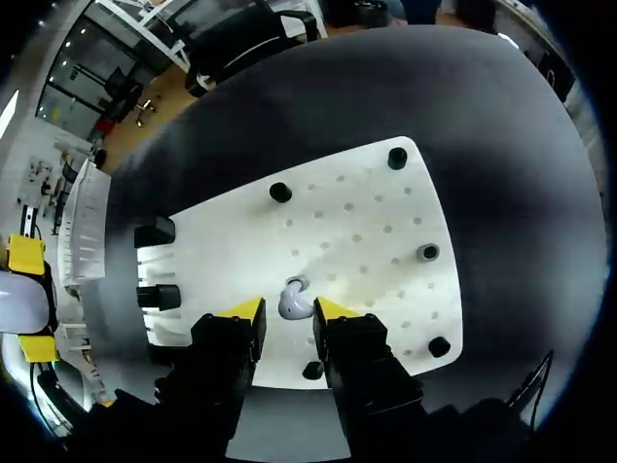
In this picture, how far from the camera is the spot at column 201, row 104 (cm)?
20.9
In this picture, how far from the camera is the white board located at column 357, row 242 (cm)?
12.4
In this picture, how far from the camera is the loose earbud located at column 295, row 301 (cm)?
9.6
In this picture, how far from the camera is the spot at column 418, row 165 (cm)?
11.9
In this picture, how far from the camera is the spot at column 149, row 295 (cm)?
13.0
